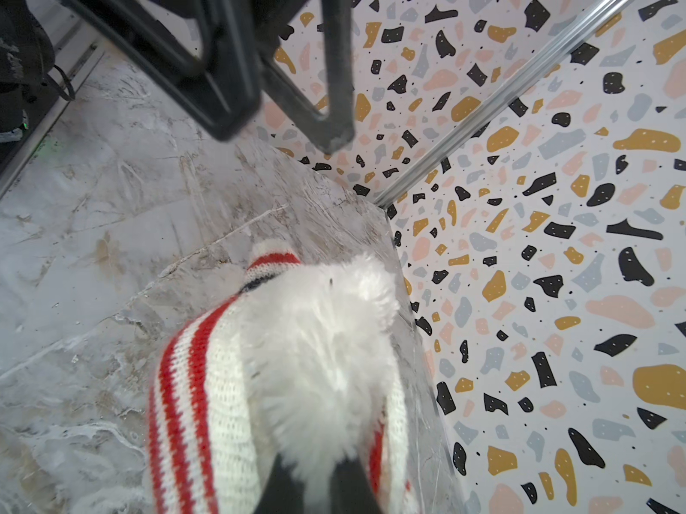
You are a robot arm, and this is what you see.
Operator: Depth order question: does the point at 630,428 come after the point at 658,51 going away from the camera? Reply YES or NO.
Robot: NO
Operator: Depth order question: does the point at 577,316 come after the point at 45,348 going away from the camera? Reply YES or NO.
Robot: YES
Operator: Depth order question: does the point at 385,161 come after the point at 435,378 going away from the camera? Reply YES or NO.
Robot: YES
